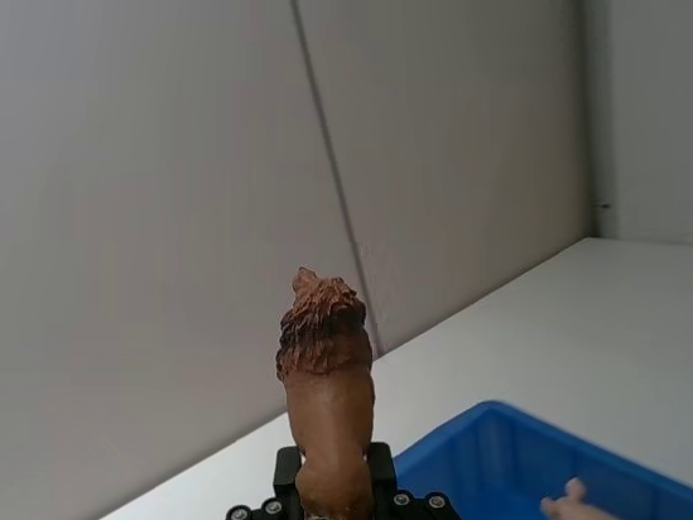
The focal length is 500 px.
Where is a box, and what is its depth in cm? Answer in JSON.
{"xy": [481, 442], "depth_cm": 35.4}
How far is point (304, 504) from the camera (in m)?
0.159
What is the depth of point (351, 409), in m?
0.168
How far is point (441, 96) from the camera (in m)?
0.590
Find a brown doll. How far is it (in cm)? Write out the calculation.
Location: (328, 404)
Edges: (288, 418), (372, 413)
Apparent span = sqrt((372 - 288)^2 + (418 - 413)^2) = 84 px
Real span: about 2.9 cm
Distance from the camera = focal length * real span / apparent span = 500 * 2.9 / 84 = 17.3 cm
